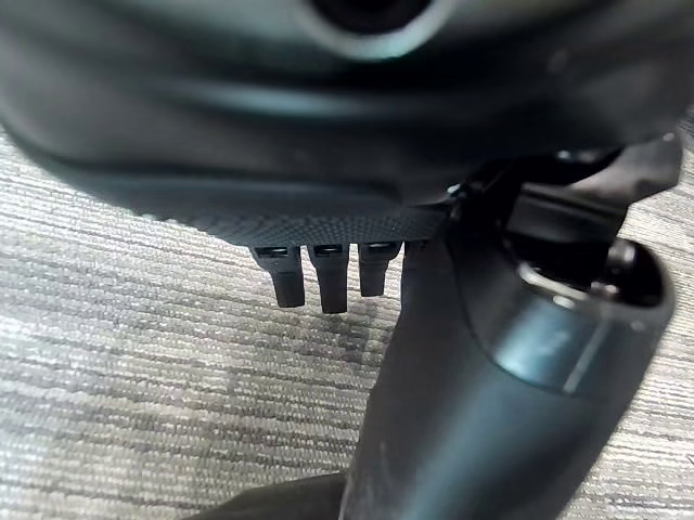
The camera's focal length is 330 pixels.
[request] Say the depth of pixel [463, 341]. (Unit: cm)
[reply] 6.2 centimeters
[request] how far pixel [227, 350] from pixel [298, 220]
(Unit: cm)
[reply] 11.8 centimeters
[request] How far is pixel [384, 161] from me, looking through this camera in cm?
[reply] 5.5 centimeters
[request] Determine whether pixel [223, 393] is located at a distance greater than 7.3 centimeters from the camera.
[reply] yep
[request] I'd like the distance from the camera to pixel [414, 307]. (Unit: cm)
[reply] 7.4 centimeters
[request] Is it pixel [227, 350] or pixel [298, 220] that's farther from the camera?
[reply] pixel [227, 350]
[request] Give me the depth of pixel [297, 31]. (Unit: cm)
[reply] 3.9 centimeters
